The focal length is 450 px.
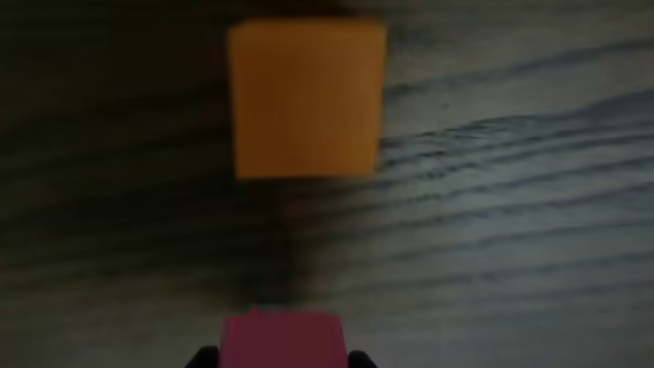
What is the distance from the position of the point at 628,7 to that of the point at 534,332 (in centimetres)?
8.5

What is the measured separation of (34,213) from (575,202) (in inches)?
5.34

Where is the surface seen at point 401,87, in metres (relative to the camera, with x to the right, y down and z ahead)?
(0.016, -0.021, 0.104)

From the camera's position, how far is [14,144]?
10.0 cm

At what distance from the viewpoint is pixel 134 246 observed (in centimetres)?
11.3

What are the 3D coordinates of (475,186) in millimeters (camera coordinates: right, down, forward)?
(36, 1, 115)

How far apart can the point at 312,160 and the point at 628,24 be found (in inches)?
2.94

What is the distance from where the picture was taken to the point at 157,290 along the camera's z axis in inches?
4.68

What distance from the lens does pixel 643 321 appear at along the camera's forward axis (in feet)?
0.443

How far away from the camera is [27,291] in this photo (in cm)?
11.6

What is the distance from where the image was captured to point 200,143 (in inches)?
4.12

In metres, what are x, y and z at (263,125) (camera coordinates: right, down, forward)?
(-0.011, -0.010, 0.078)

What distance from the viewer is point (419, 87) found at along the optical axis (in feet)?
0.343

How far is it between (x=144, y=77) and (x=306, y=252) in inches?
2.28

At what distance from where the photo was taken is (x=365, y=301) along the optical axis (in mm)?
126

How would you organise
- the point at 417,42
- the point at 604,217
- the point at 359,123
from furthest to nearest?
1. the point at 604,217
2. the point at 417,42
3. the point at 359,123

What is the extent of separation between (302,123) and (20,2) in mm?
67

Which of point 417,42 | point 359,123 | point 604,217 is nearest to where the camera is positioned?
point 359,123

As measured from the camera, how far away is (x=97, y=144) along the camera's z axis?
10.2 centimetres

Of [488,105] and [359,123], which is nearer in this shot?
[359,123]

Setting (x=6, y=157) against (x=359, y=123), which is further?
(x=6, y=157)

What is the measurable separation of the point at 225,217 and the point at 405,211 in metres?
0.045
